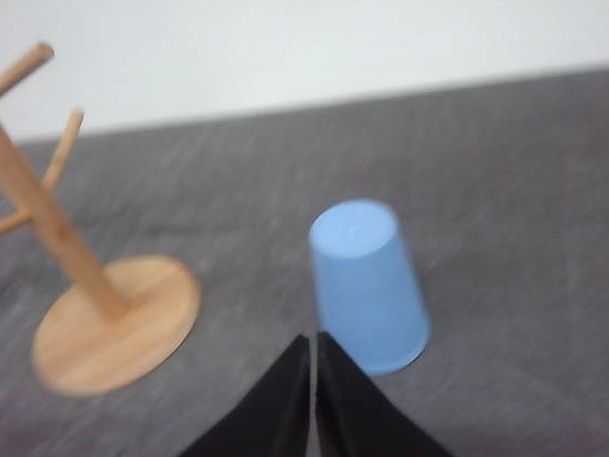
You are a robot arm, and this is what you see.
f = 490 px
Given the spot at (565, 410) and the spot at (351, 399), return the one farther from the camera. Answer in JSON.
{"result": "spot at (565, 410)"}

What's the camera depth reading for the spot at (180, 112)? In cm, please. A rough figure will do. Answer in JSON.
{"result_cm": 77}

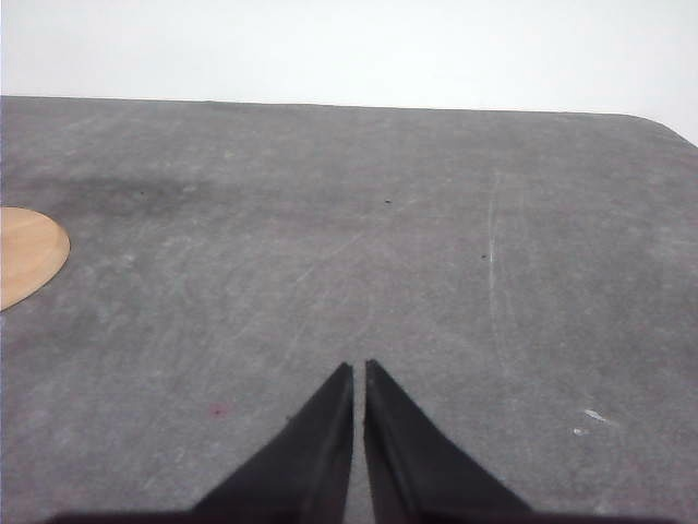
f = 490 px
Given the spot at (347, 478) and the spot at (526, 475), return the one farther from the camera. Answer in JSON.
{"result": "spot at (526, 475)"}

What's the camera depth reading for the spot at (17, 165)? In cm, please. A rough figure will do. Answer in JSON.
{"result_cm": 49}

